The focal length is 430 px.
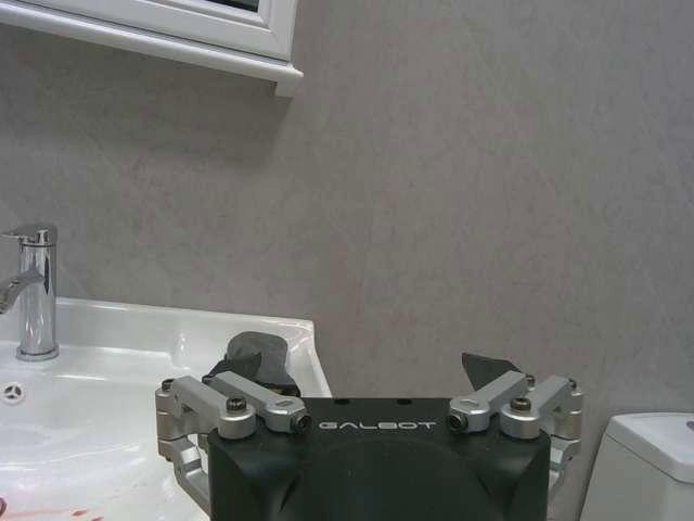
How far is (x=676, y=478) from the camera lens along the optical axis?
2.471 feet

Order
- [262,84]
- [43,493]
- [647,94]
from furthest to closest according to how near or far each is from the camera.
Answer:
[647,94] > [262,84] > [43,493]

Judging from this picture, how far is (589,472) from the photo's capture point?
921 mm

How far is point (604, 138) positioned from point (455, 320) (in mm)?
444

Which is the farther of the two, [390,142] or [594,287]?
[594,287]

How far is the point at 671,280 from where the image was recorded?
87.4 cm

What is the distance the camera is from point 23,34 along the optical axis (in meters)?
0.581

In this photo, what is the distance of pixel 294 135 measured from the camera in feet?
2.233

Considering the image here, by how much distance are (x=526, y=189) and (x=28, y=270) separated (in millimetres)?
803

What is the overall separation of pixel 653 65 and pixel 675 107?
0.315ft

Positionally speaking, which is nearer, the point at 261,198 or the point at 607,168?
the point at 261,198

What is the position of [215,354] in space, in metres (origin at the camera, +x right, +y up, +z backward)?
(-0.199, -0.144, -0.665)

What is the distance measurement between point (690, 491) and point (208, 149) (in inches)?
40.38

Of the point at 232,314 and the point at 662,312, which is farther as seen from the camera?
the point at 662,312

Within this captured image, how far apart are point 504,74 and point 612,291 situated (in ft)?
1.596

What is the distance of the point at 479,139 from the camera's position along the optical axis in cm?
74.2

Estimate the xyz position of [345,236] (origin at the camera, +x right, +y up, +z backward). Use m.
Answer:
(0.007, 0.047, -0.730)

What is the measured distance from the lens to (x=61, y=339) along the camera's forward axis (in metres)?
0.635

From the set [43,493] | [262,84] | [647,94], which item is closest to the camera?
[43,493]

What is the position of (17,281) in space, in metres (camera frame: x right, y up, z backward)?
(-0.407, -0.023, -0.524)

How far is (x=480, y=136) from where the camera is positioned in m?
0.742

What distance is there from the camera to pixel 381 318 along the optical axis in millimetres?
772

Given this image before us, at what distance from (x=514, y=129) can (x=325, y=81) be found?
348 mm
